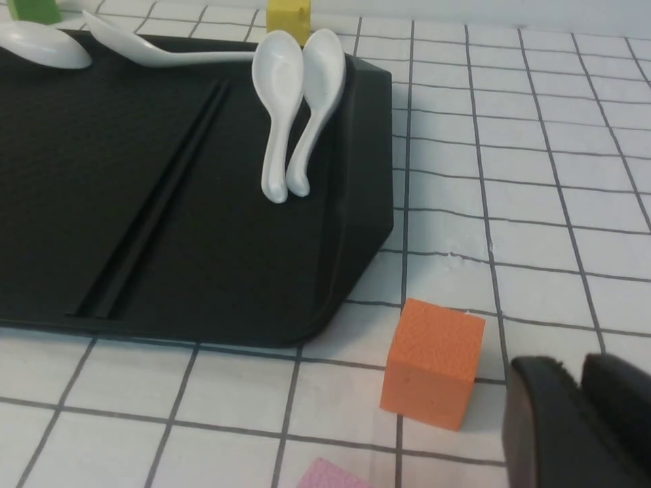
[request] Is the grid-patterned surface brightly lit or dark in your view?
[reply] The grid-patterned surface is brightly lit.
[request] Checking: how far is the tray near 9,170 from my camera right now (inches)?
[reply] 14.7
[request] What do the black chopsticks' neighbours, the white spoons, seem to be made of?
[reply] The white spoons look like they are made of smooth, glossy plastic or ceramic.
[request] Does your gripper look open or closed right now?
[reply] It looks closed, or nearly so.
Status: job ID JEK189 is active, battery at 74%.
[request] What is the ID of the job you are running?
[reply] The active job ID is JEK189.
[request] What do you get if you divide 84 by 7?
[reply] Dividing 84 by 7 gives 12.
